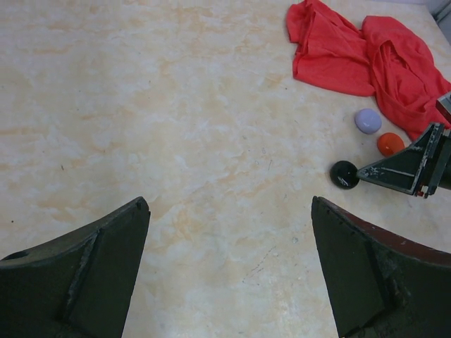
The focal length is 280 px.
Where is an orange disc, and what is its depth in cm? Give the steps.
Pixel: (390, 144)
Edges: (378, 149), (399, 138)
Span in pixels = √((399 - 378)² + (149 - 138)²) = 24 px
Actual span ≈ 4.5 cm
Depth = focal length × actual span / span in pixels = 280 × 4.5 / 24 = 52.5 cm
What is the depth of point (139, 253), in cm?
13.2
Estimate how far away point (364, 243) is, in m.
0.090
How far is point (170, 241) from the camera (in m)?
0.358
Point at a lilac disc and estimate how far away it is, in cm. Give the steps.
Pixel: (368, 121)
Edges: (359, 111), (377, 130)
Span in pixels = √((377 - 359)² + (130 - 111)²) = 26 px
Actual span ≈ 4.7 cm
Depth = focal length × actual span / span in pixels = 280 × 4.7 / 26 = 50.6 cm
